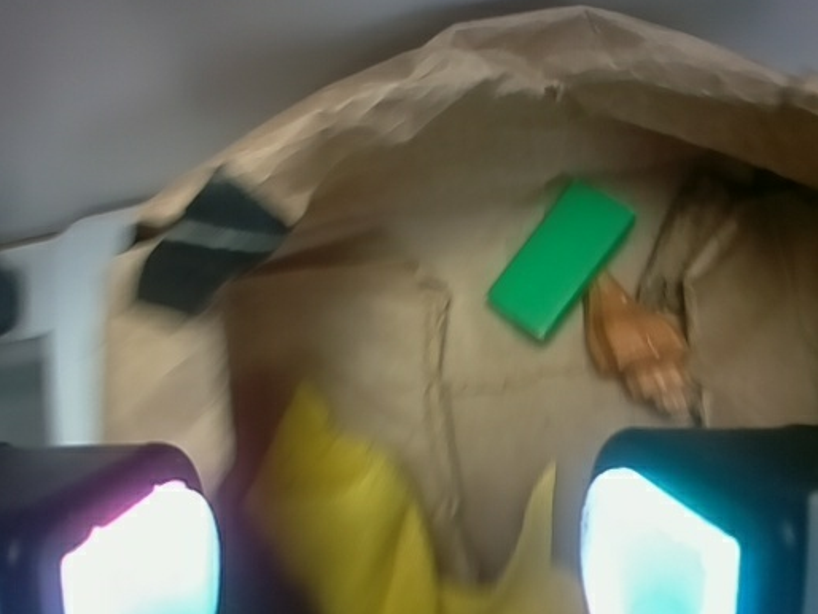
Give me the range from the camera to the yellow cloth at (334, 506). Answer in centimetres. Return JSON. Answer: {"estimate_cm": 16.8}
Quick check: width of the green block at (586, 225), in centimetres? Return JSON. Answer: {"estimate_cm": 2.9}
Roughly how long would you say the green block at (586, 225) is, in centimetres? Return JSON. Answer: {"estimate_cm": 6.2}
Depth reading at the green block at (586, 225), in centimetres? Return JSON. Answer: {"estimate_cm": 20.3}
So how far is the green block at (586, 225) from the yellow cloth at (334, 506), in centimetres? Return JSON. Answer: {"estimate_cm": 13.9}
